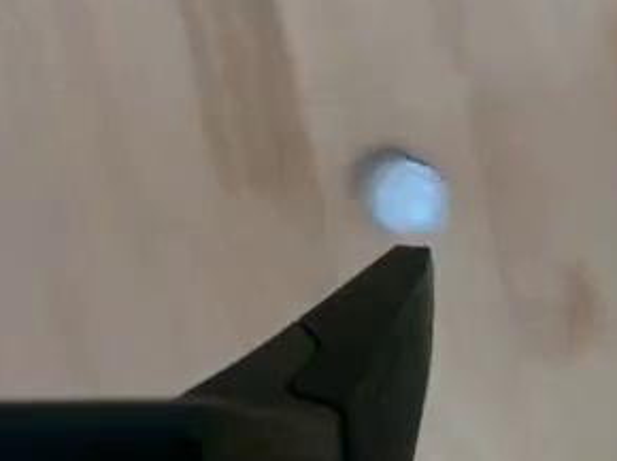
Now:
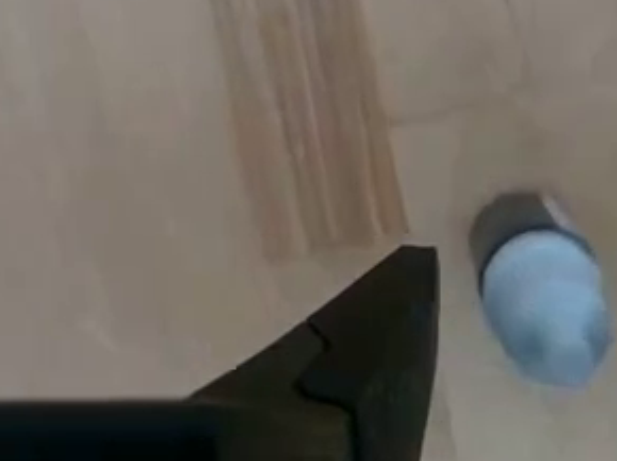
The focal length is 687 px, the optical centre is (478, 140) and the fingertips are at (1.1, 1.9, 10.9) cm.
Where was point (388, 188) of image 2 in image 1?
[302, 144]
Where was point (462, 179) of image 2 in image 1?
[351, 136]
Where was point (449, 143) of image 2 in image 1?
[342, 115]
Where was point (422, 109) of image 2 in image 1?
[325, 95]
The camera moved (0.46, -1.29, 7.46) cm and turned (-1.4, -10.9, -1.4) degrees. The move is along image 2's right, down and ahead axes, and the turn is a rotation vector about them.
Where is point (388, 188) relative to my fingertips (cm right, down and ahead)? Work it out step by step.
In image 1: (302, 144)
Lens distortion: small
With the camera's turn undone = (302, 144) rotated by (1.4, 10.9, 1.4) degrees = (436, 125)
Parallax in y = 125 − 188 = -63 px
Pixels from centre = 125 − 140 = -15 px
Depth = (focal length × move down − pixels from centre × move ahead) / parallax = (687 × (-1.29) − (-15) × 7.46) / (-63) = (-886.23 − (-111.9)) / (-63) = -774.33 / (-63) = 12.3 cm
Right of the camera = (x − centre x) × depth / focal length = (388 − 478) × 12.3 / 687 = -1.6 cm
Down from the camera = (y − centre y) × depth / focal length = (188 − 140) × 12.3 / 687 = 0.9 cm
Offset = (right, down, depth) − fingertips = (-1.6, 0.9, 12.3) − (1.1, 1.9, 10.9) = (-2.7, -1.0, 1.4) cm
Between the fingers? no
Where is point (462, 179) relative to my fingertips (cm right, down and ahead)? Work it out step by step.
In image 1: (351, 136)
Lens distortion: small
With the camera's turn undone = (351, 136) rotated by (1.4, 10.9, 1.4) degrees = (483, 118)
Parallax in y = 118 − 179 = -61 px
Pixels from centre = 118 − 140 = -22 px
Depth = (focal length × move down − pixels from centre × move ahead) / parallax = (687 × (-1.29) − (-22) × 7.46) / (-61) = (-886.23 − (-164.12)) / (-61) = -722.11 / (-61) = 11.8 cm
Right of the camera = (x − centre x) × depth / focal length = (462 − 478) × 11.8 / 687 = -0.3 cm
Down from the camera = (y − centre y) × depth / focal length = (179 − 140) × 11.8 / 687 = 0.7 cm
Offset = (right, down, depth) − fingertips = (-0.3, 0.7, 11.8) − (1.1, 1.9, 10.9) = (-1.4, -1.2, 0.9) cm
Between the fingers? maybe
